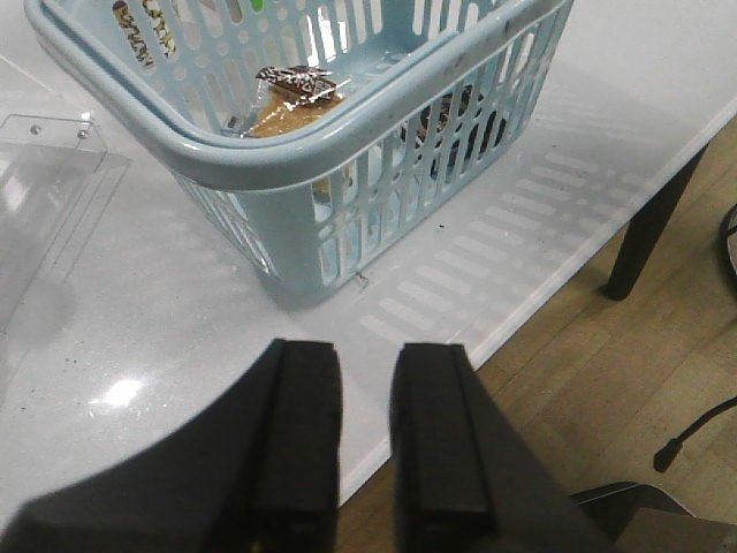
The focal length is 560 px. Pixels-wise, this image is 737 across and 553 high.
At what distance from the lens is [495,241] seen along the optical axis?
0.424 meters

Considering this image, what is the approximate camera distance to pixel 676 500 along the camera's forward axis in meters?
1.036

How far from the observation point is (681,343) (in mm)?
1222

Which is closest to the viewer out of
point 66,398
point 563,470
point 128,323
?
point 66,398

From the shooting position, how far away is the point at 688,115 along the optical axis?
48.5 cm

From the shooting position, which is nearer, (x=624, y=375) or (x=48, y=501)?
(x=48, y=501)

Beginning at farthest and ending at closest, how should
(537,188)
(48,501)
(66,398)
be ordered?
(537,188) → (66,398) → (48,501)

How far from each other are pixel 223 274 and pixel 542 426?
921 millimetres

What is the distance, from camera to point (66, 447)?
35.6 centimetres

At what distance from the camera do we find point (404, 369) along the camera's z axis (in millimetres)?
103

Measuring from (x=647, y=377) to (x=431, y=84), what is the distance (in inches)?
44.18

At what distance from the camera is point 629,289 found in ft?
4.194

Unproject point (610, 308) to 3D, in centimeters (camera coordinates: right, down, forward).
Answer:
(54.6, 13.0, 128.5)

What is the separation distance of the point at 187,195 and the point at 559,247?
29.8cm

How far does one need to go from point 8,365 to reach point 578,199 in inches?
16.92

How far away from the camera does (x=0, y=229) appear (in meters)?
0.458

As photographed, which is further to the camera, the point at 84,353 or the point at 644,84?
the point at 644,84

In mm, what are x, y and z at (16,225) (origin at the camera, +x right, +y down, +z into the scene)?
(-285, -21, 460)

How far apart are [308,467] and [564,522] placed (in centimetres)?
3.4

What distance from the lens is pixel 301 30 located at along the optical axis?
0.464 metres

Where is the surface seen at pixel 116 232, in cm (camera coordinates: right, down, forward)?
(-20.0, -1.5, 45.1)

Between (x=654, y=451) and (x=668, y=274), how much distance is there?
0.423 m
